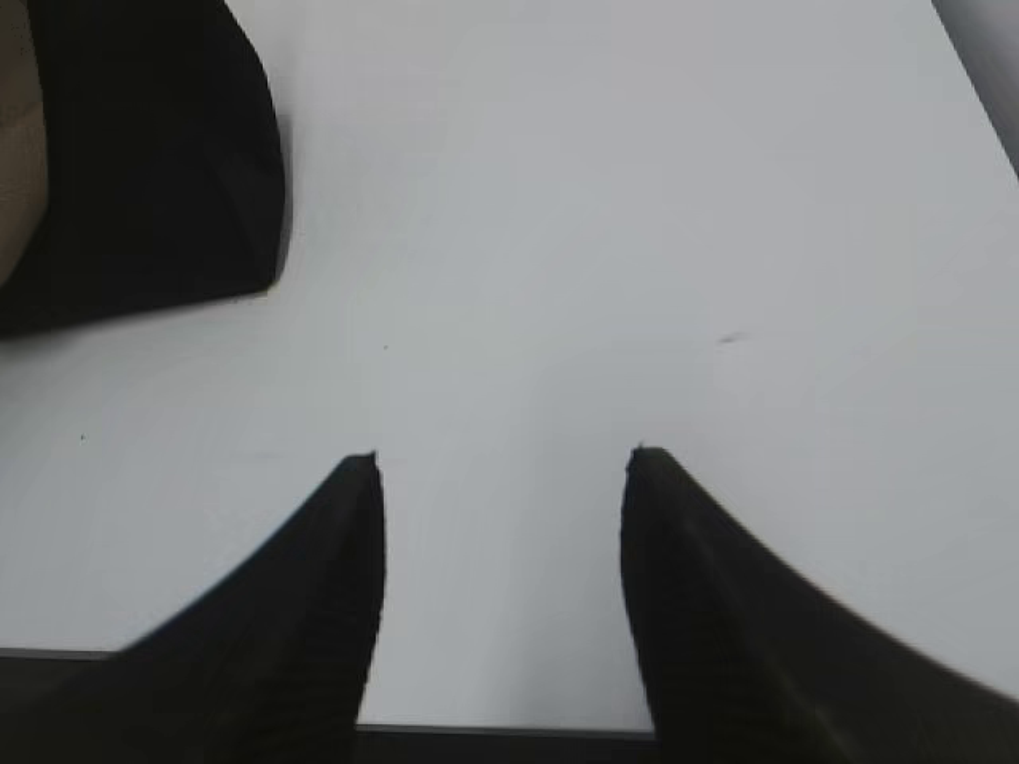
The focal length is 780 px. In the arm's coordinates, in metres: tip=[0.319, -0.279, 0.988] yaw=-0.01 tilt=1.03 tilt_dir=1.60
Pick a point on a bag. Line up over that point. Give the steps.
Bag: pixel (144, 159)
Spot straight below the gripper: (538, 735)
Error right in the picture ≈ -0.173 m
Error up in the picture ≈ 0.238 m
Picture right, in the arm's axes = (cos(yaw), sin(yaw)) = (cos(-0.01), sin(-0.01)) = (1.000, -0.010)
Picture up, in the arm's axes = (-sin(yaw), cos(yaw)) = (0.010, 1.000)
Move = error right × picture right + error up × picture up = -0.173 × (1.000, -0.010) + 0.238 × (0.010, 1.000) = (-0.171, 0.240) m
Goal = tip + move = (0.319, -0.279) + (-0.171, 0.240) = (0.148, -0.039) m
Distance to move = √((-0.171)² + 0.240²) = 0.295 m
Lined up to begin with (within 0.02 m)? 0.295 ≥ 0.02, so no
